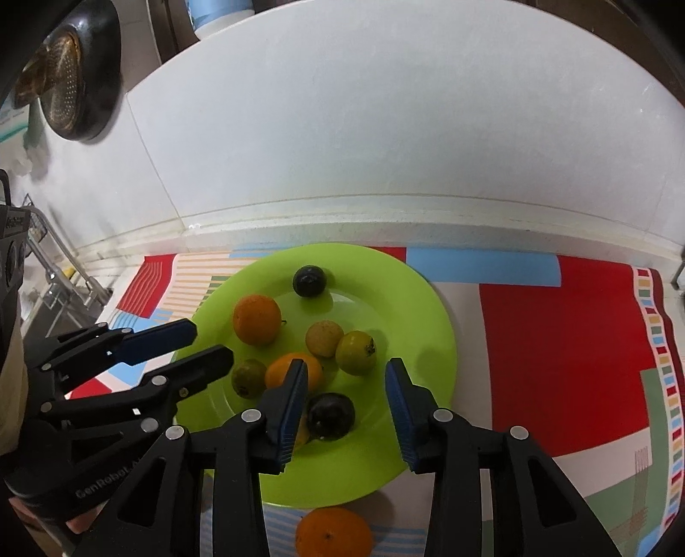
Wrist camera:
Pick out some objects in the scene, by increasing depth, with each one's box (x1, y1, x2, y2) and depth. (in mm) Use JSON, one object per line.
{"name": "dark purple fruit", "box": [307, 392, 355, 441], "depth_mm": 130}
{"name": "light brown round fruit", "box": [293, 415, 310, 451], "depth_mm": 135}
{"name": "orange fruit", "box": [265, 353, 323, 392], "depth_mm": 156}
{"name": "green fruit", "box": [230, 359, 267, 399], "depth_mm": 160}
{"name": "green fruit", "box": [335, 331, 376, 375], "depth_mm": 162}
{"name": "light brown round fruit", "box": [305, 320, 344, 358], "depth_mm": 175}
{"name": "orange fruit", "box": [232, 294, 282, 346], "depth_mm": 183}
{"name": "green plate", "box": [177, 244, 456, 508], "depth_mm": 213}
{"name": "dark purple fruit", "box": [293, 266, 327, 298], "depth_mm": 215}

